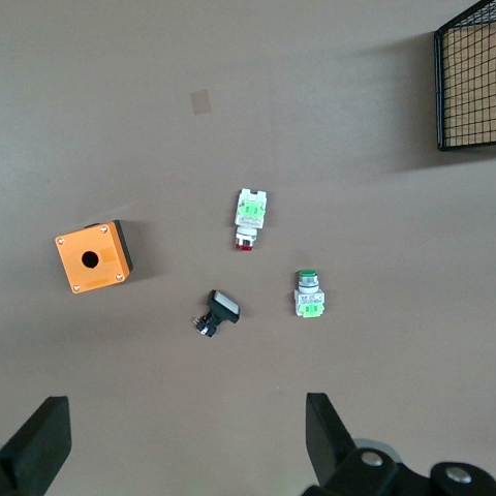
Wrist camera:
Query: If the hand keeps moving straight where it points, how far until the fingertips are level with the orange box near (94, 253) (cm)?
Result: around 35.3 cm
Query: Quick one: lateral offset from the jaws to the orange box (cm)?
Result: left 14.6 cm
Query: Give the vertical distance between the gripper's pointing direction and the orange box in the hand-mounted camera view. Report lengths in cm.
Result: up 3.0 cm
